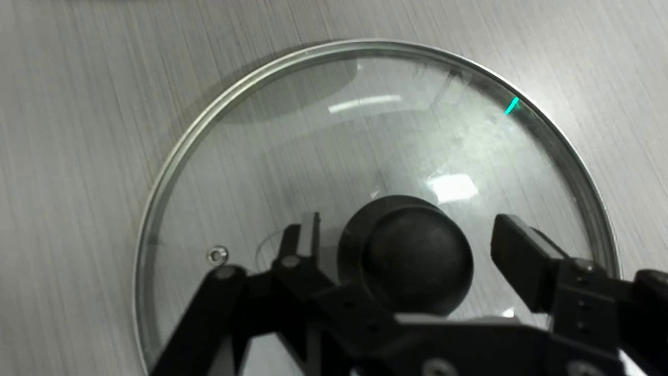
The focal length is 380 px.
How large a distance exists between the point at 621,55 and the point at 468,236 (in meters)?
0.159

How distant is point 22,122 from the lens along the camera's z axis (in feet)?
0.681

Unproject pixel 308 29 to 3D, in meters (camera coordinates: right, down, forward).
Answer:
(-0.016, -0.097, 0.232)

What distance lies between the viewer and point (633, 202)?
0.225m

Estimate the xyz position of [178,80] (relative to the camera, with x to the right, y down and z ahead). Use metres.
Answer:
(-0.090, -0.063, 0.219)

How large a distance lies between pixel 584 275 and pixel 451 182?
0.115 m

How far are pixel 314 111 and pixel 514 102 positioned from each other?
0.394 ft

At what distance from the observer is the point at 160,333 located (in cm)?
19.5

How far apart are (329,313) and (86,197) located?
0.573 ft

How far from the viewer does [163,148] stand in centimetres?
21.1

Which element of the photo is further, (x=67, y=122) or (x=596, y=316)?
(x=67, y=122)

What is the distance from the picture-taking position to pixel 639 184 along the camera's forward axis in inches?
8.98

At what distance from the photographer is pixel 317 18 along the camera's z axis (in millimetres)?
234

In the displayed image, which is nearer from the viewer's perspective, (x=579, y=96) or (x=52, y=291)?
(x=52, y=291)

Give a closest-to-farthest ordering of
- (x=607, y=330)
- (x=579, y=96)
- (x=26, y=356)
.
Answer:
(x=607, y=330) → (x=26, y=356) → (x=579, y=96)

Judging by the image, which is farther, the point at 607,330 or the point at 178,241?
the point at 178,241

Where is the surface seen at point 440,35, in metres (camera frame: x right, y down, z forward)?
(0.065, -0.096, 0.238)

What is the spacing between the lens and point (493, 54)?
0.238 m

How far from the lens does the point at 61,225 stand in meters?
0.198

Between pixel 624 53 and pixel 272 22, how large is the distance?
0.738 ft

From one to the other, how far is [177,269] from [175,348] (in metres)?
0.127

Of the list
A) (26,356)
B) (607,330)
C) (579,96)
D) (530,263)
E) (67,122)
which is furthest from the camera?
(579,96)

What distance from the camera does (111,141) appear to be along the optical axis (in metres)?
0.209
